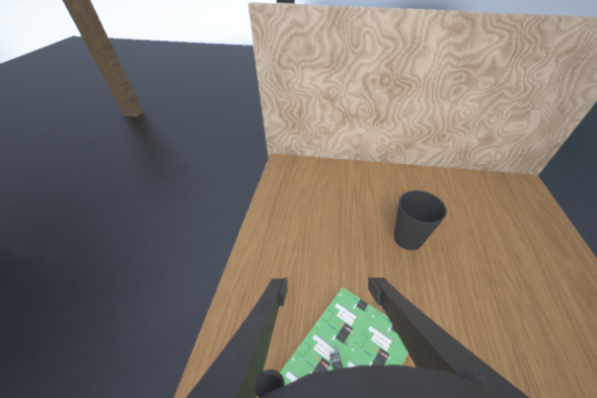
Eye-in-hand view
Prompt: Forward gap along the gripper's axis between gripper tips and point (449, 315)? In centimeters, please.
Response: 26.0 cm

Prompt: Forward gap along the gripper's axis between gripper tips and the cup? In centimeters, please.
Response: 35.9 cm

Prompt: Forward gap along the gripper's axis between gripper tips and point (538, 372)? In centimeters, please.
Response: 19.9 cm

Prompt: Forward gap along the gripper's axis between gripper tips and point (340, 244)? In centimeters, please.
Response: 36.4 cm

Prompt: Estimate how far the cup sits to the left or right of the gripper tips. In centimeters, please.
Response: right 20.3 cm

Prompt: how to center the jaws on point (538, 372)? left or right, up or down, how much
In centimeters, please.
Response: right 31.3 cm, down 19.9 cm

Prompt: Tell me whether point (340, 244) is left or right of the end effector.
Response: right

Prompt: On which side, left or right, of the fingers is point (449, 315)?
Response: right

